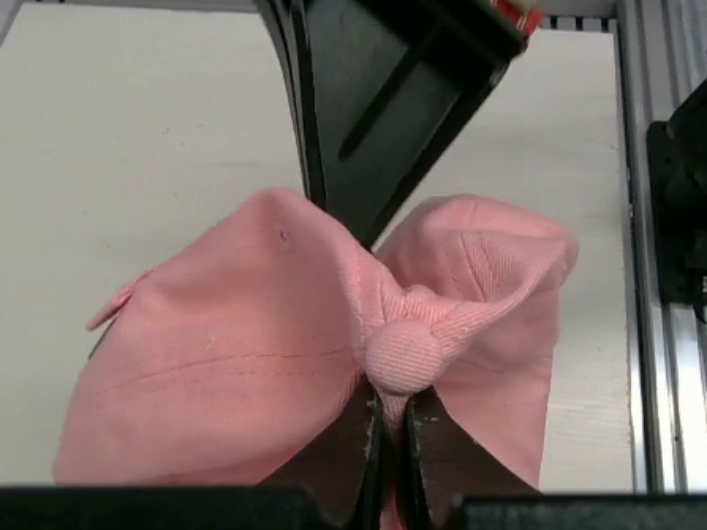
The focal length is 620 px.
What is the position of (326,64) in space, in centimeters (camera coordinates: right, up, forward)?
(-0.8, 6.0, 19.1)

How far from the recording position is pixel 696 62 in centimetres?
65.8

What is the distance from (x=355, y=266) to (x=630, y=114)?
59.4cm

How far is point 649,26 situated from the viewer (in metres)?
0.690

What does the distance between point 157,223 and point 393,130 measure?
482 millimetres

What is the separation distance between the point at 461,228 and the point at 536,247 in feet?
0.065

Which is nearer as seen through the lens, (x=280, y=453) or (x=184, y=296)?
(x=280, y=453)

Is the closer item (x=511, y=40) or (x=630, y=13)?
(x=511, y=40)

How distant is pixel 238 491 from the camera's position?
0.112 ft

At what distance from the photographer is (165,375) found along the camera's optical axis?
0.599 ft

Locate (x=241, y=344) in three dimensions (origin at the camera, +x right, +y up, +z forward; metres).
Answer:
(-0.032, -0.023, 0.179)

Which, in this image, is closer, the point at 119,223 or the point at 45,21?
the point at 119,223

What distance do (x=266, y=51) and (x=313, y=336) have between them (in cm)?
62.1

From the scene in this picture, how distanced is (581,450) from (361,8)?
16.36 inches

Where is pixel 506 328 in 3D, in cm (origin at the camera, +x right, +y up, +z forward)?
(3.7, -1.5, 14.7)

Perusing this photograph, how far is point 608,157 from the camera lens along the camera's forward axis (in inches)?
24.31

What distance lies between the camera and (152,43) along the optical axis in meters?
0.750

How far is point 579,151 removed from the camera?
2.046 ft

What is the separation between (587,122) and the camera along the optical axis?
640mm

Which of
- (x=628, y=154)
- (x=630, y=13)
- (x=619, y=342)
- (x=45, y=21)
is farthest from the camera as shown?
(x=45, y=21)

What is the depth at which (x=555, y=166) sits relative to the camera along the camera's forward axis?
61.8 centimetres

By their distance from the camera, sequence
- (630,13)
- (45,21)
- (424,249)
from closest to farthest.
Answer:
(424,249) → (630,13) → (45,21)

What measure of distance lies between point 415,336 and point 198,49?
27.29 inches
